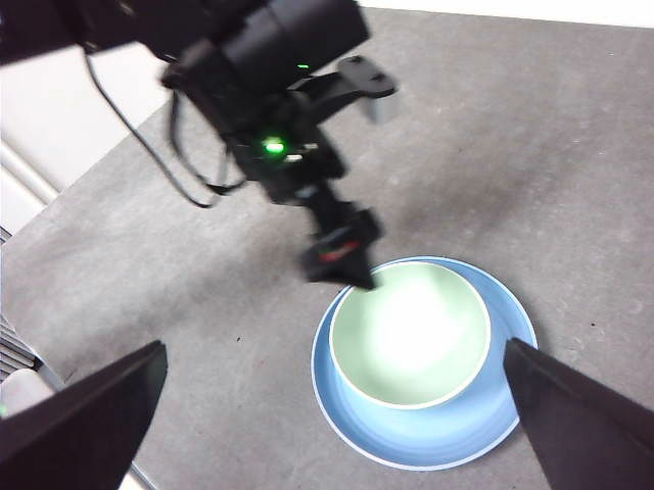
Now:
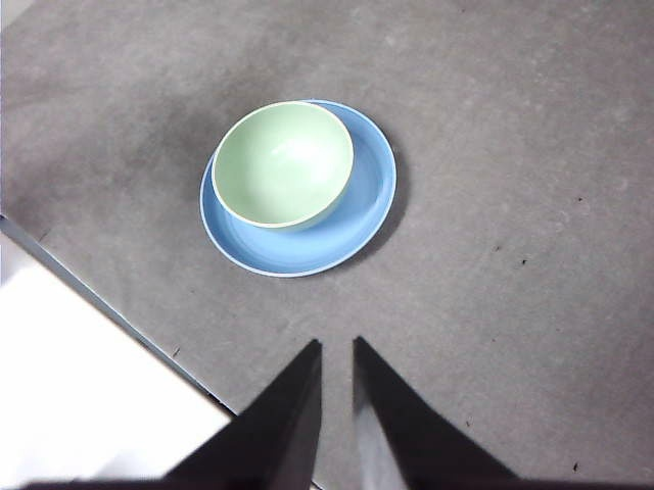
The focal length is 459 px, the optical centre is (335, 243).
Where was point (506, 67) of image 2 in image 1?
[503, 198]
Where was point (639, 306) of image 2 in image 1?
out of view
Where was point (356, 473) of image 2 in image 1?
out of view
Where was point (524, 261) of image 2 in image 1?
hidden
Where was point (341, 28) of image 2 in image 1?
[350, 172]
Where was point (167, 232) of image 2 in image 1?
[181, 369]
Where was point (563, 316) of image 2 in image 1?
hidden
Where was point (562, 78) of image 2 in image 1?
[560, 204]
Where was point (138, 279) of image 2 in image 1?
hidden
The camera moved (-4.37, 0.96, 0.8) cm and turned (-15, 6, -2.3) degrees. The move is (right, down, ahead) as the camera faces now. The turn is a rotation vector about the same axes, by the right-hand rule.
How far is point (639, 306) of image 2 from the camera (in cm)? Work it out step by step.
Same point in image 1: out of view, so can't triangulate
Estimated depth ≈ 38.3 cm
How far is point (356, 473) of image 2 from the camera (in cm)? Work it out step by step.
Same point in image 1: out of view, so can't triangulate
Estimated depth ≈ 37.3 cm
